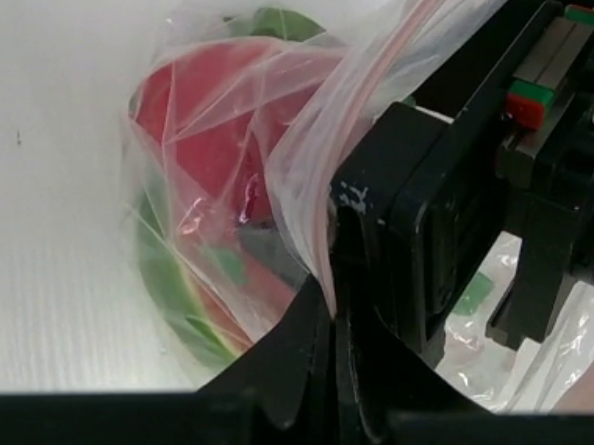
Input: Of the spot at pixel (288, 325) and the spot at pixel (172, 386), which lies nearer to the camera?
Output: The spot at pixel (288, 325), it seems.
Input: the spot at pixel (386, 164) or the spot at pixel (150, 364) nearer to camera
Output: The spot at pixel (386, 164) is the nearer one.
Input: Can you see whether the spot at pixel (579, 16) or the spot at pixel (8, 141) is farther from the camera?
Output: The farther one is the spot at pixel (8, 141).
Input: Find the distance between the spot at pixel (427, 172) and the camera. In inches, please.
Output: Maybe 4.0 in.
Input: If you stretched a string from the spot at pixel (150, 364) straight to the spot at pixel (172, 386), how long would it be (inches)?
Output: 0.6 in or so.
